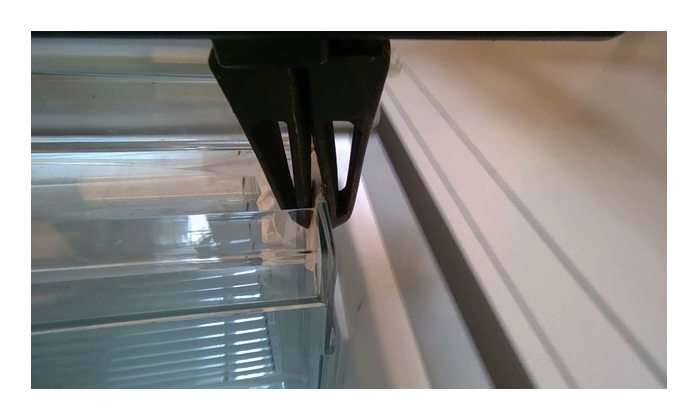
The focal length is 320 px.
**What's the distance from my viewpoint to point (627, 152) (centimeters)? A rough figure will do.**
40 cm.

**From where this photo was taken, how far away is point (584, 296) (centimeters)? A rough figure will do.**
23 cm.

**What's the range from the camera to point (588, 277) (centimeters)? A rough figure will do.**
24 cm.

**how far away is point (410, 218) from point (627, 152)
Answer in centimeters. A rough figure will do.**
33 cm.

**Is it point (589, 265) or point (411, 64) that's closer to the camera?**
Point (589, 265).

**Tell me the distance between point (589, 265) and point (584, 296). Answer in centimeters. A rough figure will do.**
4 cm.

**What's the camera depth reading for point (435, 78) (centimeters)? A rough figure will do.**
52 cm.

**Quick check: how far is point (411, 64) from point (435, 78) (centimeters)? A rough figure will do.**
6 cm.

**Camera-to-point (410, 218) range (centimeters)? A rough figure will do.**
27 cm.

